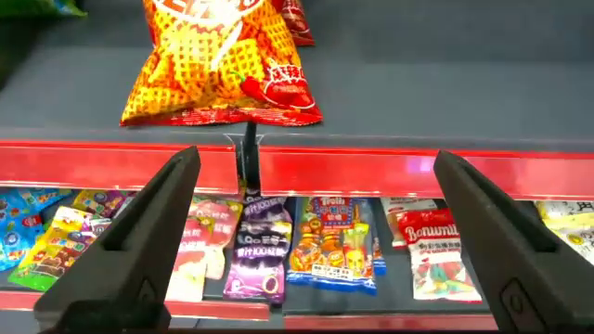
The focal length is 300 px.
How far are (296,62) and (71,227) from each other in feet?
1.762

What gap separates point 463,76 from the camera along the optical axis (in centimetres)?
25.7

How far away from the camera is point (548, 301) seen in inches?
2.77

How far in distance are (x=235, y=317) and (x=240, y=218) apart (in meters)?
0.160

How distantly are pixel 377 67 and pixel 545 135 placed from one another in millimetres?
132

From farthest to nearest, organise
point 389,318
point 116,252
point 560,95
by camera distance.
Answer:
point 389,318
point 560,95
point 116,252

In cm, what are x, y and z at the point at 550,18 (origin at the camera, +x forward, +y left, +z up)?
(32.8, -26.8, 16.6)

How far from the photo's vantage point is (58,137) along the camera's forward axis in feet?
0.692

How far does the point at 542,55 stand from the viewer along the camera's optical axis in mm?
280

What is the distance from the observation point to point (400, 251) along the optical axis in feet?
1.709

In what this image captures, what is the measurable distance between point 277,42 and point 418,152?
0.117m

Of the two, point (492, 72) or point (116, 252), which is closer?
point (116, 252)

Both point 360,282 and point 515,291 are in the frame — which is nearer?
point 515,291

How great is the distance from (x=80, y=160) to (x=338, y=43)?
23.6cm

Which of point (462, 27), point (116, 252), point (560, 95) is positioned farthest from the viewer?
point (462, 27)

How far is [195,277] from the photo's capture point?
48.8 centimetres

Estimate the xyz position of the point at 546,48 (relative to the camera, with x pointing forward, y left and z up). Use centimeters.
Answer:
(28.8, -23.2, 11.8)

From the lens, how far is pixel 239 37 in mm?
183

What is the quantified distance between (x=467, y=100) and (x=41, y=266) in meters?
0.626

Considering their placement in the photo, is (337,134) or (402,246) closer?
(337,134)

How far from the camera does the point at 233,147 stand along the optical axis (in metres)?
0.206

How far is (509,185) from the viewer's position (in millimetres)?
209

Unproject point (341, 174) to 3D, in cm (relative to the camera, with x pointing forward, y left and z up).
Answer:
(20.9, -2.9, -0.1)
